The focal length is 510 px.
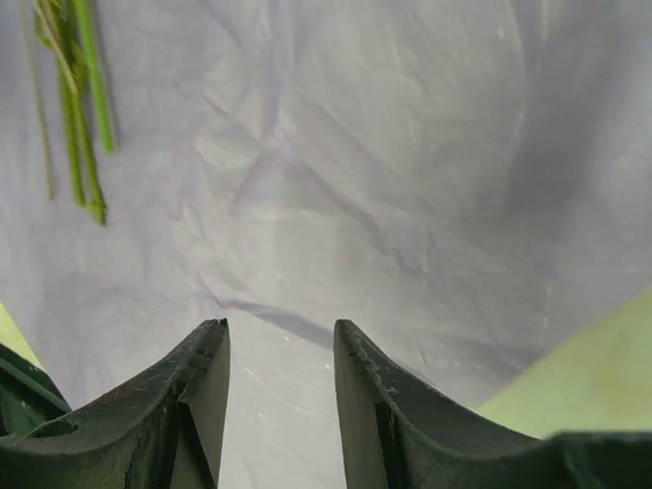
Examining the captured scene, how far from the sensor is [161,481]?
0.222ft

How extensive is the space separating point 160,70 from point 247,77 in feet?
0.158

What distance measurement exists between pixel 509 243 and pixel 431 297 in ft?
0.106

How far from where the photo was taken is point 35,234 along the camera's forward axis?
300 mm

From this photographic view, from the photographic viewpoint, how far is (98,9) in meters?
0.225

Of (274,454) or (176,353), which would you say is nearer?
(176,353)

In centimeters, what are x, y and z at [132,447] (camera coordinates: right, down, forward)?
(-2.3, 2.5, 5.8)

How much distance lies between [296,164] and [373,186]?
0.106 feet

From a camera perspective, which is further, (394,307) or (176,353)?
(394,307)

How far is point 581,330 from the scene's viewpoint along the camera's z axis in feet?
0.507

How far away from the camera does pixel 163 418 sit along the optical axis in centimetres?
7.6

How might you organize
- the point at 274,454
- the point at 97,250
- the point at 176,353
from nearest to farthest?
the point at 176,353
the point at 274,454
the point at 97,250

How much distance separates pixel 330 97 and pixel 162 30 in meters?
0.085

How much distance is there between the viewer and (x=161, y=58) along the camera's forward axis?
21.2 cm

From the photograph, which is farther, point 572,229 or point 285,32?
point 285,32

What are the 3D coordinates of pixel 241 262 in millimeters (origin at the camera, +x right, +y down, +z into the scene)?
(-37, 8, 217)

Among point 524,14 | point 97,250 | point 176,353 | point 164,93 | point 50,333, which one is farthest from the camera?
point 50,333

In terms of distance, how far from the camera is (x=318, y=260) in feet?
0.643

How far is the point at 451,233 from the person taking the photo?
6.59 inches

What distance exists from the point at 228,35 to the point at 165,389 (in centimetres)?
14.9

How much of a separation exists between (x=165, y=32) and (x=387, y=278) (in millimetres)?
137

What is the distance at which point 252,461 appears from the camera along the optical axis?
0.247 metres

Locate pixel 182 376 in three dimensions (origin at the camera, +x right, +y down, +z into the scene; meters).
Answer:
(-0.028, 0.025, 0.094)
